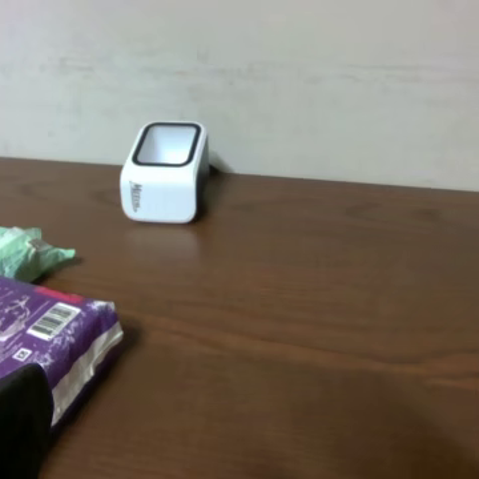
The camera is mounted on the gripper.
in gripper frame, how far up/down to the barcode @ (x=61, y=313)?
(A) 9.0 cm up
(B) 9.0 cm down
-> B
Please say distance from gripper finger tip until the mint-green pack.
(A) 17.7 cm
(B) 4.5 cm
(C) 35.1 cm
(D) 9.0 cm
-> C
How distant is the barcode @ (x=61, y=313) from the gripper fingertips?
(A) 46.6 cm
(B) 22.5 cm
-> B
